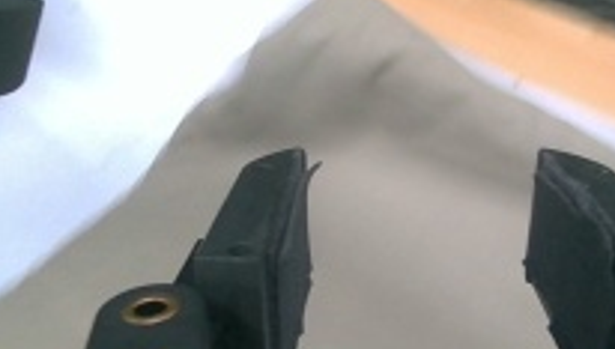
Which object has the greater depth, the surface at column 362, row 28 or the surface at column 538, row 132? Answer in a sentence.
Of the two, the surface at column 362, row 28 and the surface at column 538, row 132, the farther is the surface at column 362, row 28.
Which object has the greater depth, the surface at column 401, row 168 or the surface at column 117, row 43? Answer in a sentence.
Of the two, the surface at column 401, row 168 and the surface at column 117, row 43, the farther is the surface at column 117, row 43.
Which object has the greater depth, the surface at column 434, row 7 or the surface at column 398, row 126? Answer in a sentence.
Of the two, the surface at column 434, row 7 and the surface at column 398, row 126, the farther is the surface at column 434, row 7.
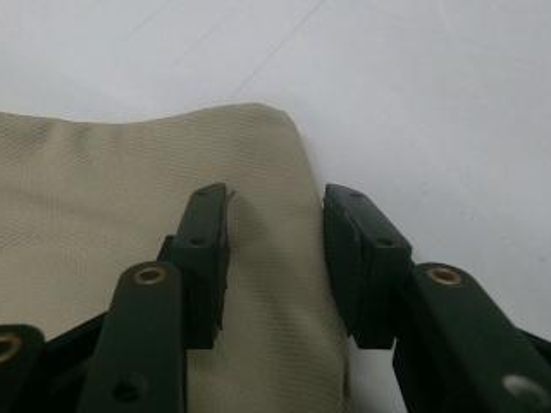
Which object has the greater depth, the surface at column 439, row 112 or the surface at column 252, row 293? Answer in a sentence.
Of the two, the surface at column 439, row 112 and the surface at column 252, row 293, the farther is the surface at column 439, row 112.
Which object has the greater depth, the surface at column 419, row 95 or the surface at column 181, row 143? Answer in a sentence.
Of the two, the surface at column 419, row 95 and the surface at column 181, row 143, the farther is the surface at column 419, row 95.
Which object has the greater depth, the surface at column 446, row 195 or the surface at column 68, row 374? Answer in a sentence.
Of the two, the surface at column 446, row 195 and the surface at column 68, row 374, the farther is the surface at column 446, row 195.
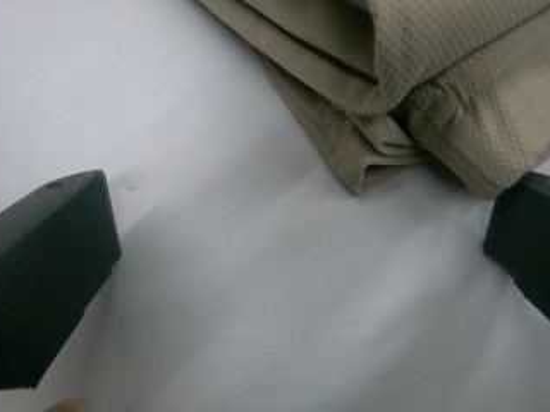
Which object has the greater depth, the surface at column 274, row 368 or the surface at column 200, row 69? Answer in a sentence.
Of the two, the surface at column 274, row 368 and the surface at column 200, row 69, the farther is the surface at column 200, row 69.
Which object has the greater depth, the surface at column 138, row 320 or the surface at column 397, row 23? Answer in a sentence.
Of the two, the surface at column 138, row 320 and the surface at column 397, row 23, the farther is the surface at column 138, row 320.
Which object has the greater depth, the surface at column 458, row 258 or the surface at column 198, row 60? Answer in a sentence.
Of the two, the surface at column 458, row 258 and the surface at column 198, row 60, the farther is the surface at column 198, row 60.
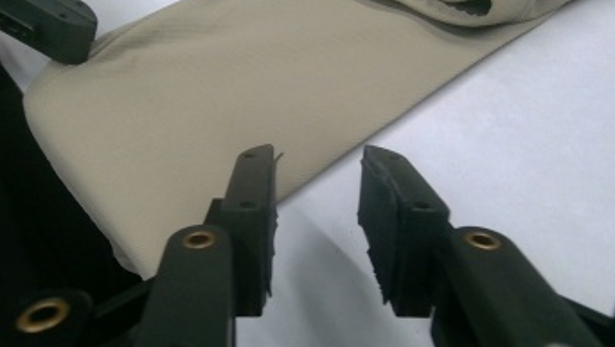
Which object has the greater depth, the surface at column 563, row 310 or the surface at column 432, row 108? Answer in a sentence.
Of the two, the surface at column 563, row 310 and the surface at column 432, row 108, the farther is the surface at column 432, row 108.
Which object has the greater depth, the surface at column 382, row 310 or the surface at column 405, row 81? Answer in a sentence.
Of the two, the surface at column 382, row 310 and the surface at column 405, row 81, the farther is the surface at column 405, row 81.
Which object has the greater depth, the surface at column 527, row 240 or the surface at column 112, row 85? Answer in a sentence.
Of the two, the surface at column 527, row 240 and the surface at column 112, row 85, the farther is the surface at column 112, row 85.
